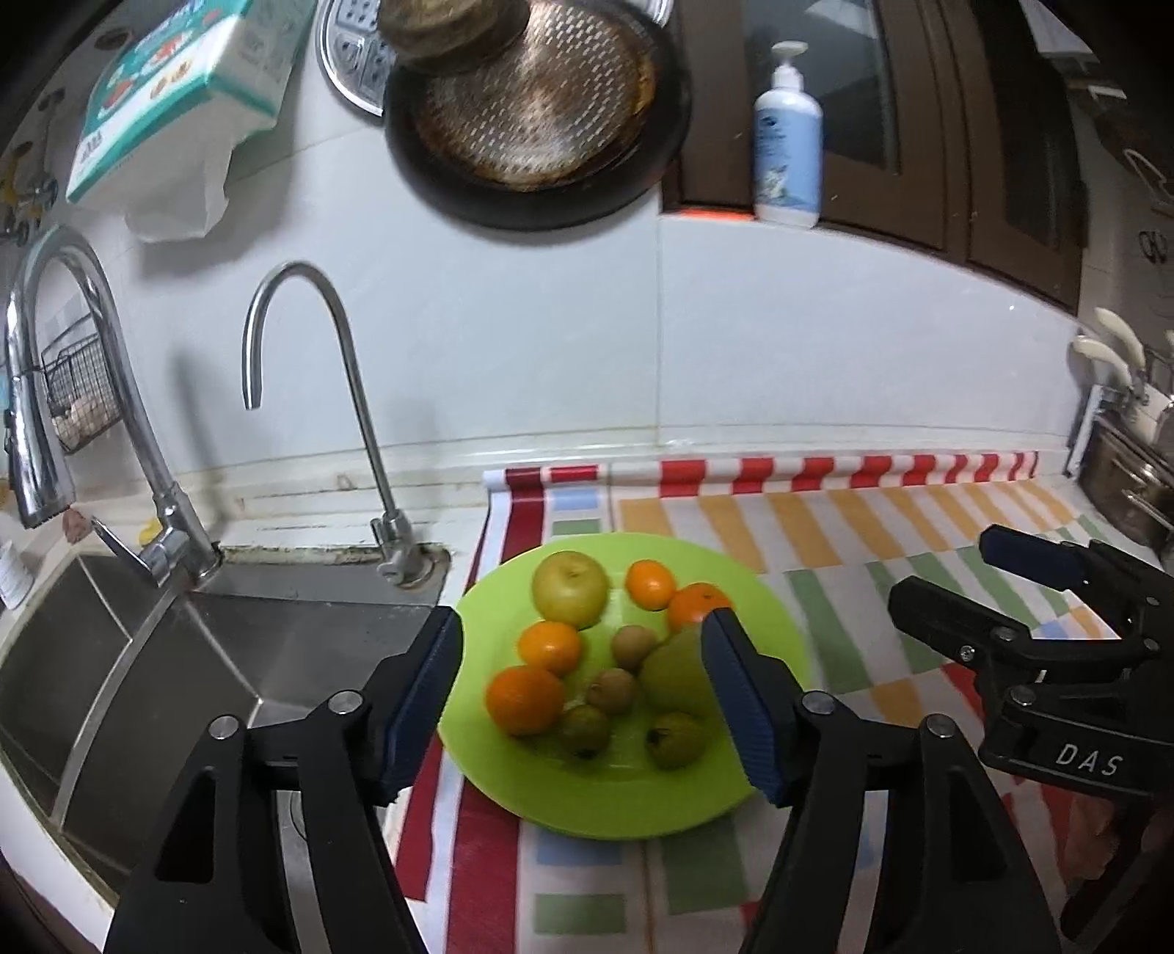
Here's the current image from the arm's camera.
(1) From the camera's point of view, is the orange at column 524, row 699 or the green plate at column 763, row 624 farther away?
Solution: The green plate
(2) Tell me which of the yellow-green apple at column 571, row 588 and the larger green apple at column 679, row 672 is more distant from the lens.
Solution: The yellow-green apple
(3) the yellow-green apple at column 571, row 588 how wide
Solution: 4.7 cm
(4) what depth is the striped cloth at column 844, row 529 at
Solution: 35.6 cm
